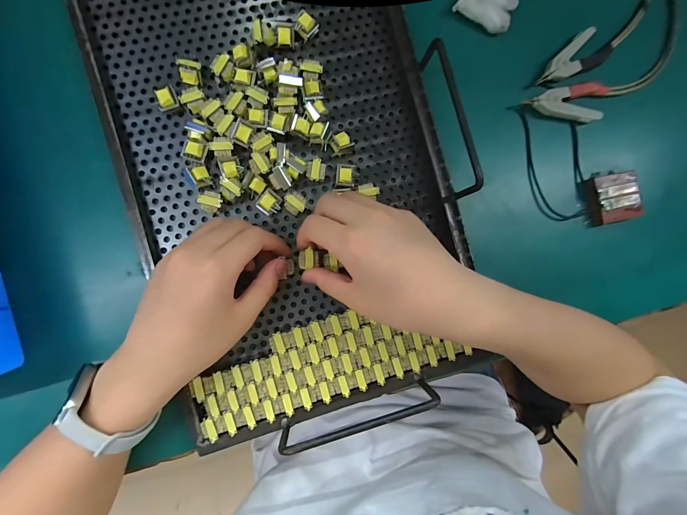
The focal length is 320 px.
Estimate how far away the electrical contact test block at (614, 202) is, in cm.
32.7
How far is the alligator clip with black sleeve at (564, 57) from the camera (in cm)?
32.1
